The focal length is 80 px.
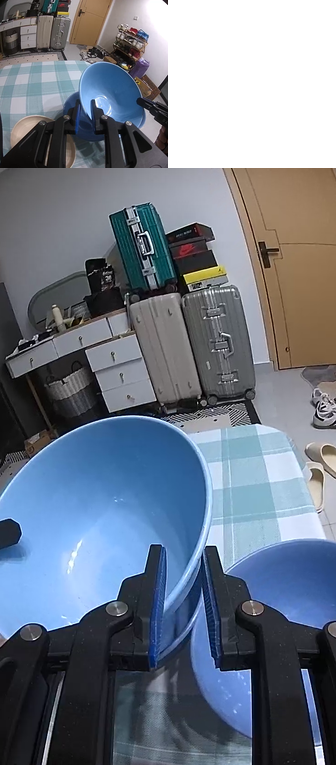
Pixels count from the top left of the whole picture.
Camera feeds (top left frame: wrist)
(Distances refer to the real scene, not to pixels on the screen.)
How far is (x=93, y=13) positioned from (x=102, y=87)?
3.25 metres

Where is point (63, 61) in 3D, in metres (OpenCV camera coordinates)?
(-0.184, -0.194, 0.665)

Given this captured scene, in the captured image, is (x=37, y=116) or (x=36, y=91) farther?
(x=36, y=91)

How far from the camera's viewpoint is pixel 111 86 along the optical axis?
0.20 metres

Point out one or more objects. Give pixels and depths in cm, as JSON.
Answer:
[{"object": "light blue bowl", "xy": [111, 87], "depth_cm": 19.6}, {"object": "green checked tablecloth", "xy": [22, 84], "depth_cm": 39.2}, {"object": "held bowl", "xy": [69, 103], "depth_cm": 22.8}, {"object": "beige plate", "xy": [27, 126], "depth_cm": 22.9}]

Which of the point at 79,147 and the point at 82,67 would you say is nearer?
the point at 79,147

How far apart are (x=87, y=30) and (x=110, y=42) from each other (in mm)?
1011

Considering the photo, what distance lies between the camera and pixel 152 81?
4.943 feet

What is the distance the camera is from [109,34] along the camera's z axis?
2.56 meters

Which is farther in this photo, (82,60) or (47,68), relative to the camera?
(82,60)

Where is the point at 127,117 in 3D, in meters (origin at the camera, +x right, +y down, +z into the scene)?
(0.103, 0.081, 0.157)

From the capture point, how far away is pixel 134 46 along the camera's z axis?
1.47m

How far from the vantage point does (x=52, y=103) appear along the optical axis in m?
0.38

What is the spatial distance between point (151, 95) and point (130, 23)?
228.2cm

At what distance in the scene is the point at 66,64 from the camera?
0.66m

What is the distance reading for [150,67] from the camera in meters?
1.52

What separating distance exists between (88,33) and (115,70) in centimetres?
317.8

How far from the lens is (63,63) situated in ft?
2.14
